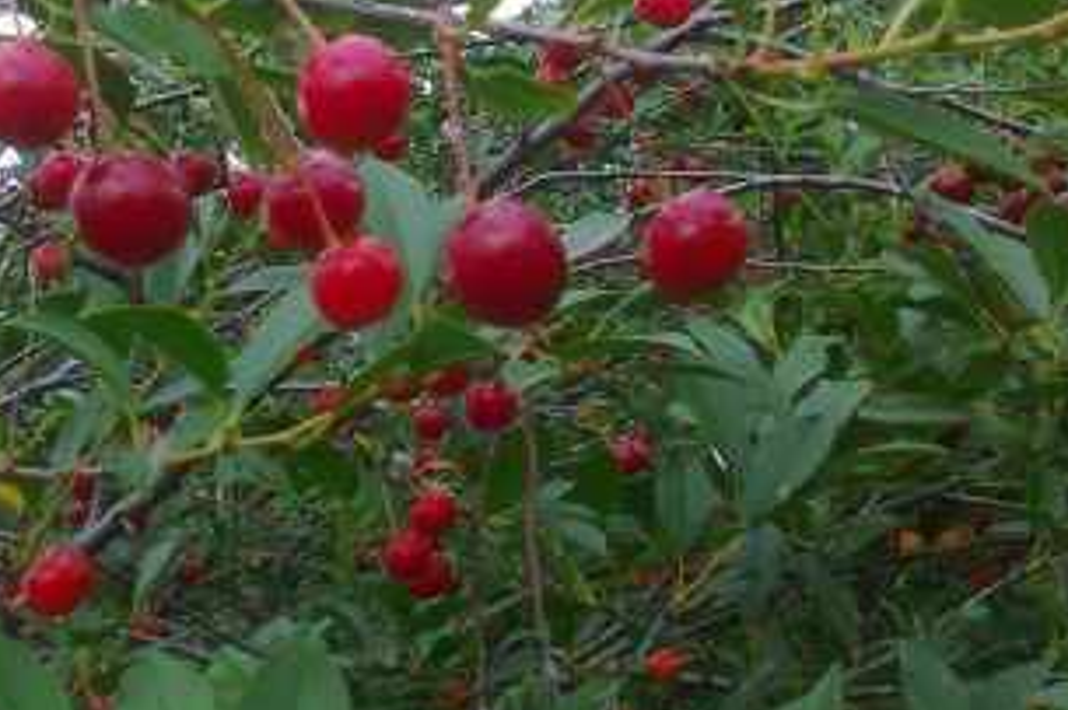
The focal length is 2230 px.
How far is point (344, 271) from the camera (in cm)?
31.3
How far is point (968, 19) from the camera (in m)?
0.29
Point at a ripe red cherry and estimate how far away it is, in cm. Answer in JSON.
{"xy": [505, 264], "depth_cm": 30.4}
